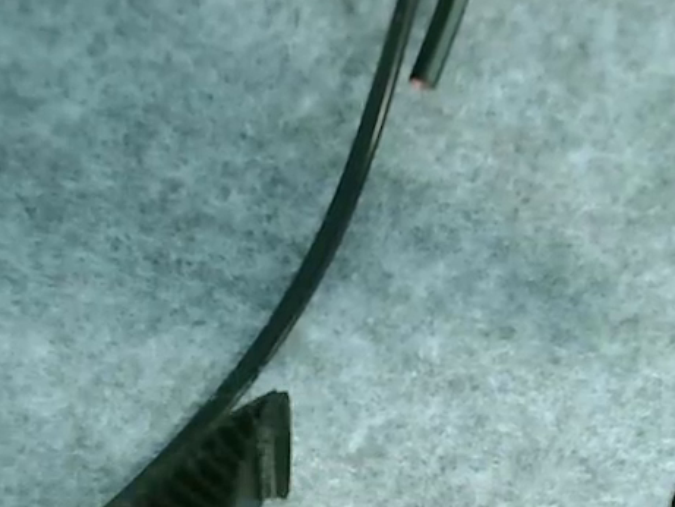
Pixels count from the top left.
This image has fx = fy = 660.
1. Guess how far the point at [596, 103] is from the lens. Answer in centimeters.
Close to 12.5 cm.
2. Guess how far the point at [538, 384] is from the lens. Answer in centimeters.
Close to 13.6 cm.
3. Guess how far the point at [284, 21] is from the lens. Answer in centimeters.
Close to 12.1 cm.
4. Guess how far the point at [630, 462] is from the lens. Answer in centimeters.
Close to 14.1 cm.
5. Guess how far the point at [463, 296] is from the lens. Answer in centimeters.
Close to 13.2 cm.
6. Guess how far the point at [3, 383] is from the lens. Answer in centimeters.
Close to 13.2 cm.
